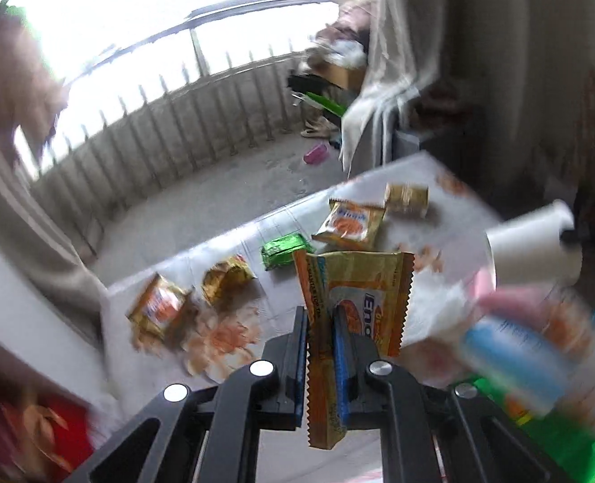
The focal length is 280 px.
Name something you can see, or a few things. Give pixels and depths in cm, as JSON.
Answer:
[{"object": "yellow-orange Enaak wrapper", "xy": [356, 303], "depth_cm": 13.7}]

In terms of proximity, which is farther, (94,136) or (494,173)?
(94,136)

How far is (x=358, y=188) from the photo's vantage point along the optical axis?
1.704ft

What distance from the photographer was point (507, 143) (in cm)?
97.9

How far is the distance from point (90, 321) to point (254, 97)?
5.726 feet

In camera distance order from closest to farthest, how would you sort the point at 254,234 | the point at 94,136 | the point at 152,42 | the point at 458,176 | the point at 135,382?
the point at 135,382 < the point at 254,234 < the point at 458,176 < the point at 152,42 < the point at 94,136

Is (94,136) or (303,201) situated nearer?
(303,201)

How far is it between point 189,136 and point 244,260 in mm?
1687

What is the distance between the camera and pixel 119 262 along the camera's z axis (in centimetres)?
135.4

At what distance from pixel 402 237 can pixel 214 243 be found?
326 millimetres

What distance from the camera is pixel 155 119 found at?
1574mm

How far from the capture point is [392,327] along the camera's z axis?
146mm

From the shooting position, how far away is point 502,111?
0.916 metres

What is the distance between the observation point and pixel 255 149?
1965 mm

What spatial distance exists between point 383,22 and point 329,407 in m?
1.164

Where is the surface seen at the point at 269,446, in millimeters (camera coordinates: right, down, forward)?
(-34, 220, 235)

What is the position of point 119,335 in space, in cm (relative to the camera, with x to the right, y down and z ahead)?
(-30.7, 15.7, 37.9)

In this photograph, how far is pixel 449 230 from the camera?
0.397 m
